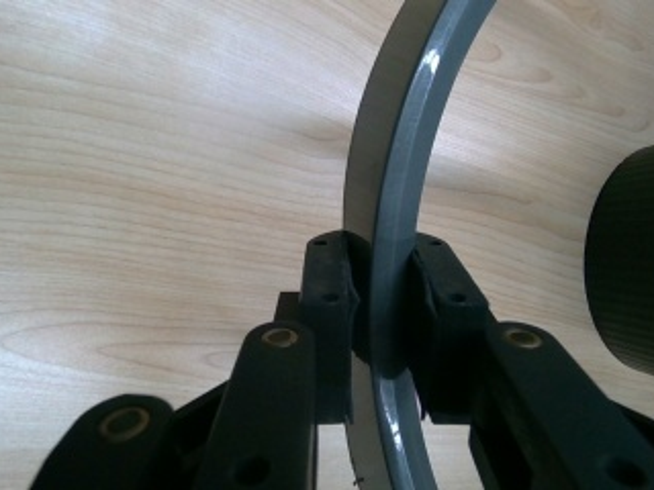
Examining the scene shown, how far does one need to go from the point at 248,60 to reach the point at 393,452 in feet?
0.69

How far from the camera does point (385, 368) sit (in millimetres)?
91

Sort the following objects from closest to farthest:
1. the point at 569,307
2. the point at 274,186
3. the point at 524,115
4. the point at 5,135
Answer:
the point at 5,135 → the point at 274,186 → the point at 524,115 → the point at 569,307

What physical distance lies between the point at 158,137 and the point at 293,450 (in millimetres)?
200

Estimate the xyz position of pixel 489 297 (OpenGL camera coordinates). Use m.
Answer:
(0.112, -0.036, -0.304)

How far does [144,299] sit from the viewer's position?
0.22 meters

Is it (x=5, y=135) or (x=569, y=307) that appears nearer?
(x=5, y=135)

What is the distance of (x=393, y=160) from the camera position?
0.09m

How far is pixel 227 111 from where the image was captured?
9.10 inches

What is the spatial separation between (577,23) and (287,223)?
0.906 ft

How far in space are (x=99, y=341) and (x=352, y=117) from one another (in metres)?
0.18

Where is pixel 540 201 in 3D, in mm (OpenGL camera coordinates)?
(156, 32, -321)

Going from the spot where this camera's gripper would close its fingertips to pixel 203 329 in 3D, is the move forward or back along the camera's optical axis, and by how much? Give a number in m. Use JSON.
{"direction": "forward", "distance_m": 0.116}

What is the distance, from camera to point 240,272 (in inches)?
9.30

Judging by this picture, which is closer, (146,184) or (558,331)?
(146,184)

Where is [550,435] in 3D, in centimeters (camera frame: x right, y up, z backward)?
(2.7, -2.3, -5.2)

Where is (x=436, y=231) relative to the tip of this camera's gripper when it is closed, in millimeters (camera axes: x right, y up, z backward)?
(60, 16, -172)

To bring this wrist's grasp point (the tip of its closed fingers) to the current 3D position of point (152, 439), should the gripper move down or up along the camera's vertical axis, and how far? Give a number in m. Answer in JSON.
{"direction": "down", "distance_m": 0.016}

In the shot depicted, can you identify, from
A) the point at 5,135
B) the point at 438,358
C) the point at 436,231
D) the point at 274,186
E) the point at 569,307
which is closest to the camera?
the point at 438,358

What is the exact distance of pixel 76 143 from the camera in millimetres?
204

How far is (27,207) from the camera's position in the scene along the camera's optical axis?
0.647 ft

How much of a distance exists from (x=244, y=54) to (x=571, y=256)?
274mm

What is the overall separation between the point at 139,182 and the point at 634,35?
0.40 meters

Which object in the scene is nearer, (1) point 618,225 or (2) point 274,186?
(2) point 274,186

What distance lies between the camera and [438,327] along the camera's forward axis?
7.7 centimetres

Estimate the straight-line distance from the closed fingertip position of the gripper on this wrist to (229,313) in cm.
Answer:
13.9

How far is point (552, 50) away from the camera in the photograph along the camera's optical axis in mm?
322
